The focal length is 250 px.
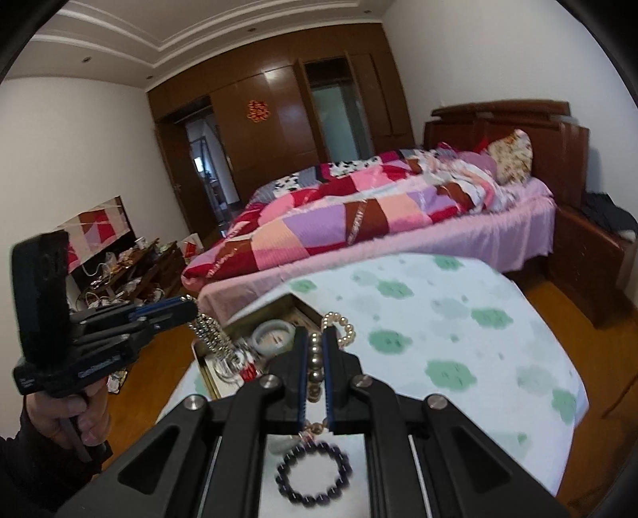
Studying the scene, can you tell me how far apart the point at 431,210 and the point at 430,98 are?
2.287 metres

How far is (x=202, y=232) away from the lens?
3.544m

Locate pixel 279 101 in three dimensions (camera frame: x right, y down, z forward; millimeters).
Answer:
(-419, -2252, 2643)

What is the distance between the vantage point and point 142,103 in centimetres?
216.8

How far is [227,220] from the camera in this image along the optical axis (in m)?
4.207

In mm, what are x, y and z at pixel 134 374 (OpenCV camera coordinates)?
(-1180, 684, 1212)

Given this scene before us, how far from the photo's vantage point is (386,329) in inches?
13.93

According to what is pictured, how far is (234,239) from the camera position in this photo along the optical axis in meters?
1.130

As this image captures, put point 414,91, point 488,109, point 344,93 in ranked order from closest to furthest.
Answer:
point 488,109
point 414,91
point 344,93

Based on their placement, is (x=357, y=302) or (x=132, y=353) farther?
(x=357, y=302)

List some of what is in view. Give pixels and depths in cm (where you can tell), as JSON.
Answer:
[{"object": "dark purple bead bracelet", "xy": [315, 475]}, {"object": "table", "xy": [457, 318], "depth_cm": 31.7}, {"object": "cluttered low cabinet", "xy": [132, 267]}, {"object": "chain", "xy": [211, 336]}, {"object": "tin", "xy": [245, 320], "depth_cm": 40.1}]

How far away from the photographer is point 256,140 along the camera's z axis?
113.53 inches

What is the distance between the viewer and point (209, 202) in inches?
153.61

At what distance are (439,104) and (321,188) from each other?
7.035ft

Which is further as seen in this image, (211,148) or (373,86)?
(211,148)

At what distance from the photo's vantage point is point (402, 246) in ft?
2.957

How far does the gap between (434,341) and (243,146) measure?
3.342m

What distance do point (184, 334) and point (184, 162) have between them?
300.4 centimetres
